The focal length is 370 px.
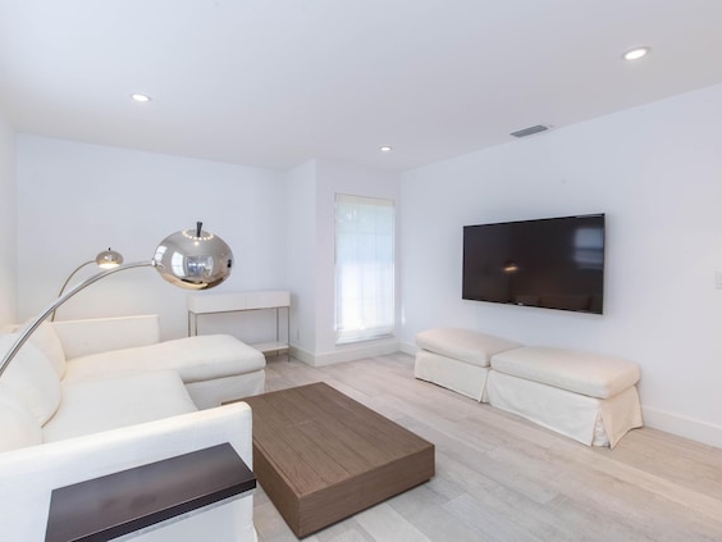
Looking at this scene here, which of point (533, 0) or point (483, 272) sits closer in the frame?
point (533, 0)

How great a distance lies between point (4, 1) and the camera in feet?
5.37

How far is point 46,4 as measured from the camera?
1.66 metres

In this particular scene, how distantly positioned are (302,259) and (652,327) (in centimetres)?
341

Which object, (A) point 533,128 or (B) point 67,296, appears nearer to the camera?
(B) point 67,296

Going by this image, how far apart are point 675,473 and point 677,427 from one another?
0.62m

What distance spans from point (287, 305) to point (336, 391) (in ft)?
6.26

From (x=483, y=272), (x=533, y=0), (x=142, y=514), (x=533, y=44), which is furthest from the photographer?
(x=483, y=272)

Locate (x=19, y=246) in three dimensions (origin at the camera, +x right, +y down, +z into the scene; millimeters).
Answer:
(-3165, -226, 3416)

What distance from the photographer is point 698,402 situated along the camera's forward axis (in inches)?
103

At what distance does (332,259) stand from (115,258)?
2159mm

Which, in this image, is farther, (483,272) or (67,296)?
(483,272)

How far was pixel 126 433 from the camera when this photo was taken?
124 cm

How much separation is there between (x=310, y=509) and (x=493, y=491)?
3.36 ft

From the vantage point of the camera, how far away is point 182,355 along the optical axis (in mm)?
2968

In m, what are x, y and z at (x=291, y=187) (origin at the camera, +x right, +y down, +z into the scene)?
(-0.90, -1.07, 4.78)

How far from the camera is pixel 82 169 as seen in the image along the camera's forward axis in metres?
3.67

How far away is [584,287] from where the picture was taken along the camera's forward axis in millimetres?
3016

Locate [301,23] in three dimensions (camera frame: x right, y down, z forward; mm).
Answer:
(-291, -1204, 1815)

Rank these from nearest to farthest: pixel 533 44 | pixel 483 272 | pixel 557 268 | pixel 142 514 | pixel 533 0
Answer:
pixel 142 514, pixel 533 0, pixel 533 44, pixel 557 268, pixel 483 272

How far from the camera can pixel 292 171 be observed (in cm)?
476

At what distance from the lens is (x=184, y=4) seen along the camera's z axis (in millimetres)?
1667

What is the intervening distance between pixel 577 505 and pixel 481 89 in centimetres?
251
